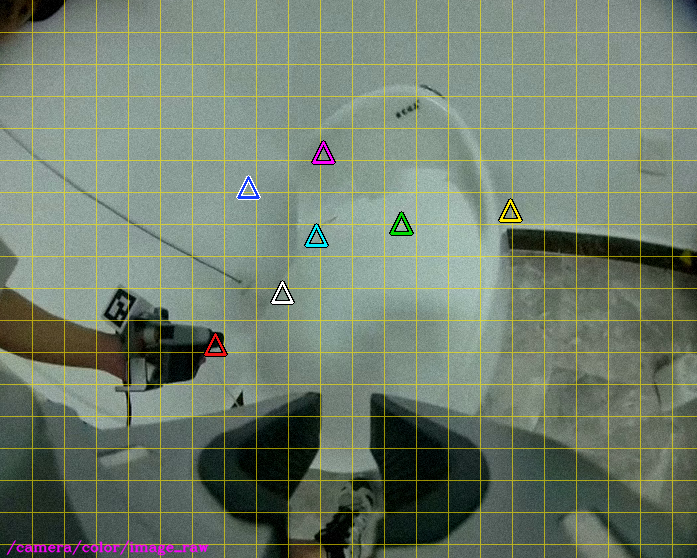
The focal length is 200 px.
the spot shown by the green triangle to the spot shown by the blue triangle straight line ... 83.6 centimetres
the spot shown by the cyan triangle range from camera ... 43.8 centimetres
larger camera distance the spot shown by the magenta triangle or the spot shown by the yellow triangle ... The spot shown by the yellow triangle
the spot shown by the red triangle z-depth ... 27.7 centimetres
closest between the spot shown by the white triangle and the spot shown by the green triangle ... The spot shown by the green triangle
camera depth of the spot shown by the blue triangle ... 83.5 centimetres
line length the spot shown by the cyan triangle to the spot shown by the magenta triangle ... 19.3 centimetres
